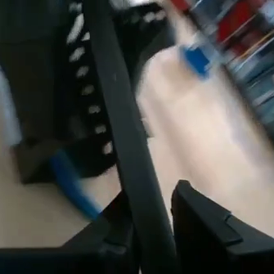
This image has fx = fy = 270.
| measured fingertip distance to the long black strip @ <144, 221> | 3.0 centimetres. |
